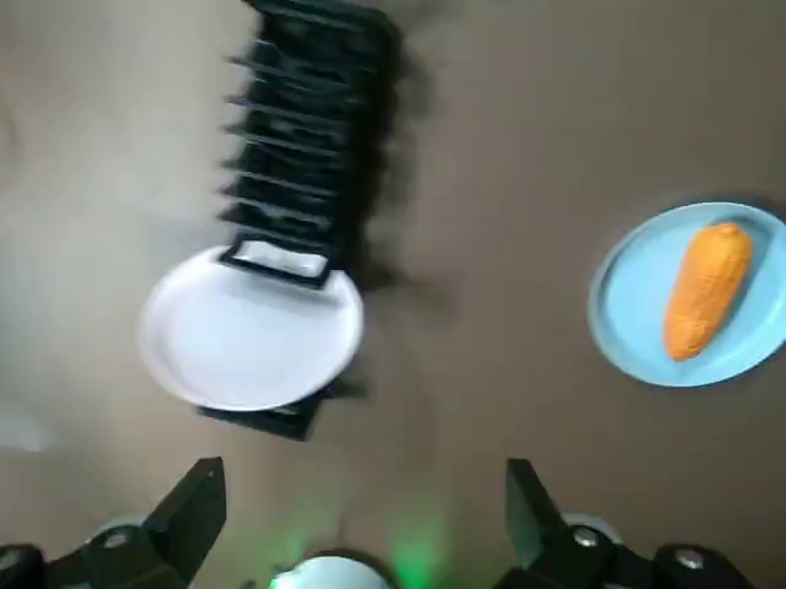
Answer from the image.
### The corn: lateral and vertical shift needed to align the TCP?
Shift it 280 millimetres right and 56 millimetres up.

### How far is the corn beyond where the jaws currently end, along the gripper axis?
Close to 252 millimetres.

